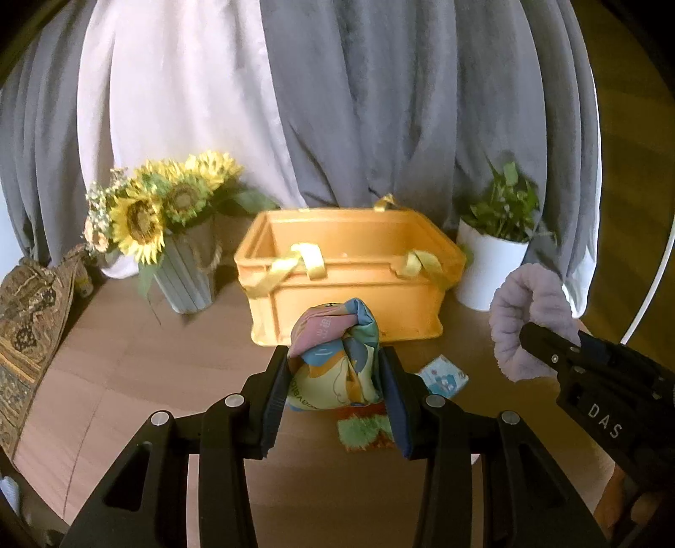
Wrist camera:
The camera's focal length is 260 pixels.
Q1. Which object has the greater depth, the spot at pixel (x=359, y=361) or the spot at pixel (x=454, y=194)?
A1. The spot at pixel (x=454, y=194)

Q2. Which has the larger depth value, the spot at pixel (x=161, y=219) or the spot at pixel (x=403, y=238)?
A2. The spot at pixel (x=403, y=238)

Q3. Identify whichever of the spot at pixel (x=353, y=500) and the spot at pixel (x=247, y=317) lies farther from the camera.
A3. The spot at pixel (x=247, y=317)

